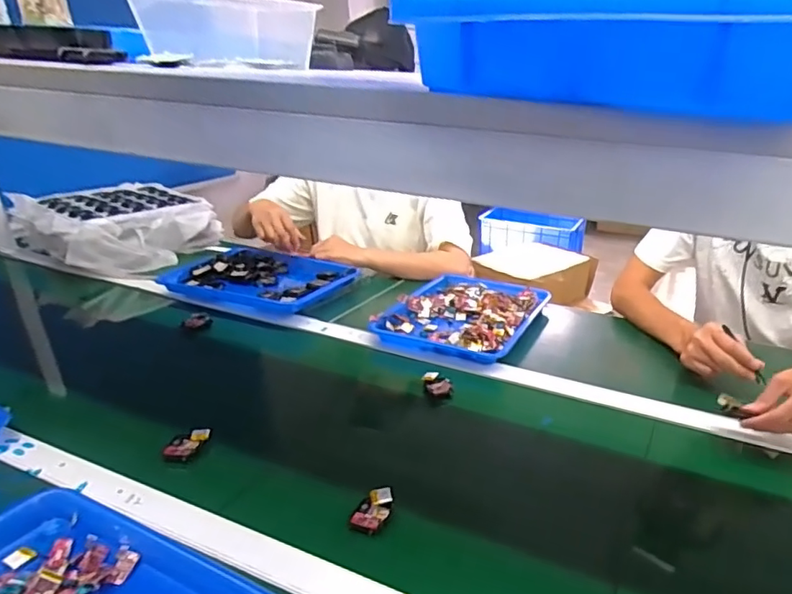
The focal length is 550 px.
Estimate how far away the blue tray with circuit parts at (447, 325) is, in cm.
101.8
